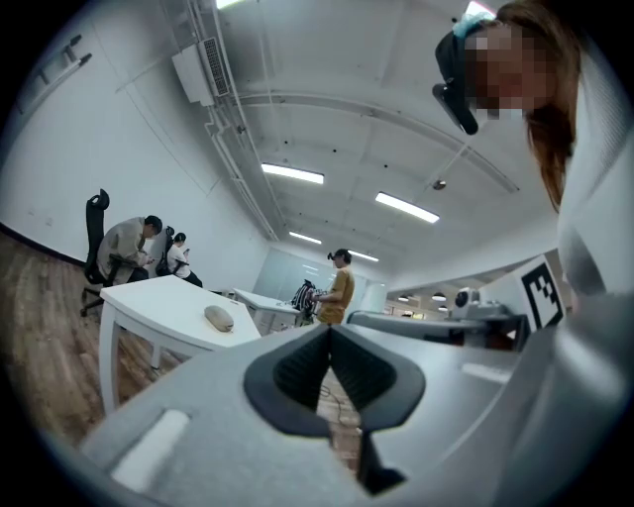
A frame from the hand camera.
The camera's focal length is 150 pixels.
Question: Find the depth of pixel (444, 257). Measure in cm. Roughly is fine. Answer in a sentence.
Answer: Pixel (444, 257) has a depth from the camera of 329 cm.

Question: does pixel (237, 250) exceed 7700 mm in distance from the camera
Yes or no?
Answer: no

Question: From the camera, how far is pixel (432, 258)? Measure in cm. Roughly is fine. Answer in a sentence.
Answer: Pixel (432, 258) appears at a camera distance of 374 cm.

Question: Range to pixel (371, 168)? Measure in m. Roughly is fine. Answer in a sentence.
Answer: Pixel (371, 168) lies at roughly 2.69 m from the camera.

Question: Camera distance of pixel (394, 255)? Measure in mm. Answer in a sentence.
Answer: Pixel (394, 255) sits 5760 mm from the camera.

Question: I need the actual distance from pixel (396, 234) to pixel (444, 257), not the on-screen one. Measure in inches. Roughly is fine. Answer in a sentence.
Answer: Going straight from pixel (396, 234) to pixel (444, 257) covers 63 in.

